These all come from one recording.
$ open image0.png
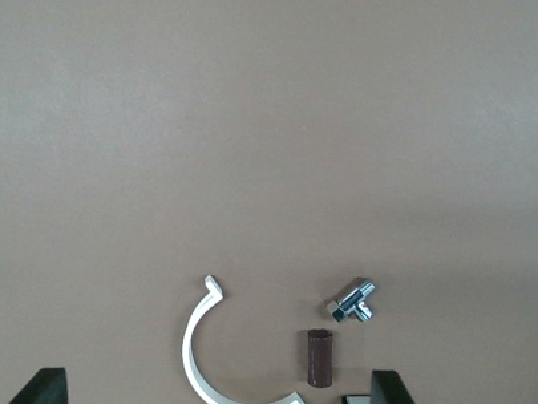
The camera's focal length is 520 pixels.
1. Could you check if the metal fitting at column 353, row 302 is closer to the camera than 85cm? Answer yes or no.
Yes
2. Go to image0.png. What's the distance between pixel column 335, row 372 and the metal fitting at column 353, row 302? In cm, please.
~9.4cm
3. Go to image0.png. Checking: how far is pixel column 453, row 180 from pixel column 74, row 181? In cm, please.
~43.7cm
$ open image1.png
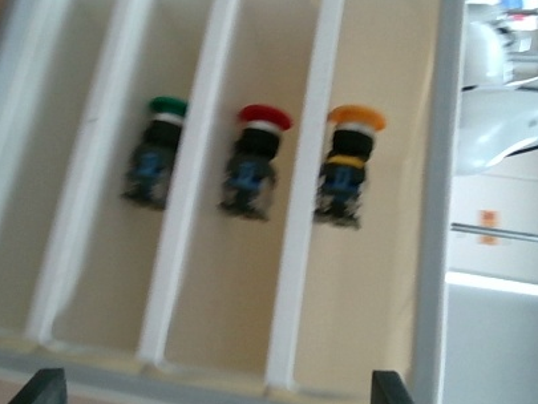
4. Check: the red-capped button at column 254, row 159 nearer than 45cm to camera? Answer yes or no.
Yes
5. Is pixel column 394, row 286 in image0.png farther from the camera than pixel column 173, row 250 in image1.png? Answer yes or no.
Yes
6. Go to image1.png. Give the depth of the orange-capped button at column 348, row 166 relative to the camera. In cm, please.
~33.3cm
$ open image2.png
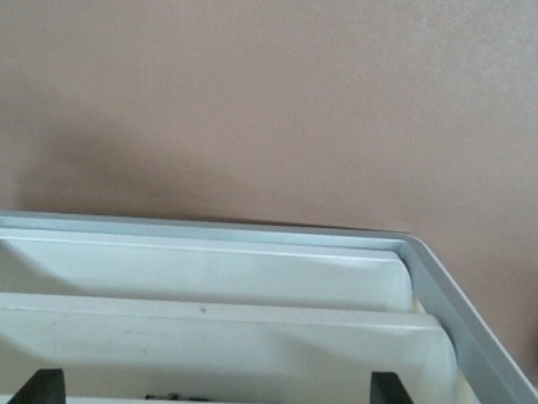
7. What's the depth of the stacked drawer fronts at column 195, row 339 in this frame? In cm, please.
~25.8cm
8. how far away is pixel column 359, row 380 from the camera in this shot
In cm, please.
~27.1cm
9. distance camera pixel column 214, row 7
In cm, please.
~28.1cm
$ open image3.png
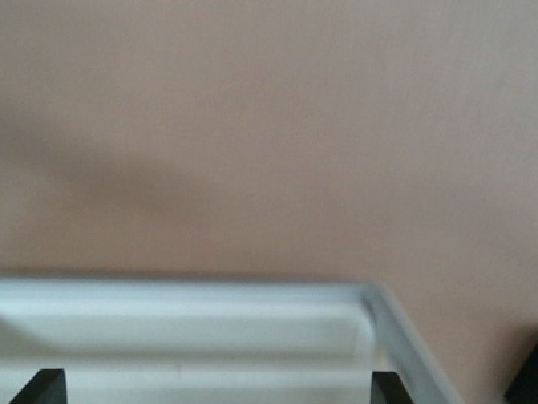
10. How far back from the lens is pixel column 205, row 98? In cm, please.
~30.8cm
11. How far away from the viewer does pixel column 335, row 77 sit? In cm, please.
~31.0cm
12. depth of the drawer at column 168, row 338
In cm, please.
~33.7cm
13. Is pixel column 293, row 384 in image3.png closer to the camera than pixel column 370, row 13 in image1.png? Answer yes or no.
Yes
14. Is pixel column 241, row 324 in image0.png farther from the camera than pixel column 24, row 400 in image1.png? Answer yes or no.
Yes
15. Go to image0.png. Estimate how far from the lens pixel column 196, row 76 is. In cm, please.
~58.0cm
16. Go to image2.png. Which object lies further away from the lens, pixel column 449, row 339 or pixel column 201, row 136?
Pixel column 201, row 136
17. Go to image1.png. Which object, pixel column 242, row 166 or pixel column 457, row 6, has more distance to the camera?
Pixel column 242, row 166
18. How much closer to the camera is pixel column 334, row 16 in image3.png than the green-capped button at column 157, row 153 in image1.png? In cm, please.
5.9cm
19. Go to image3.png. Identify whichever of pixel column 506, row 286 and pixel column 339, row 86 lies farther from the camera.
Pixel column 506, row 286
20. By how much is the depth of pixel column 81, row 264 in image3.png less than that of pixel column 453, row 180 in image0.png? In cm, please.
26.0cm
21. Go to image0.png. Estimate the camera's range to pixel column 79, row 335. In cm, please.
~60.3cm
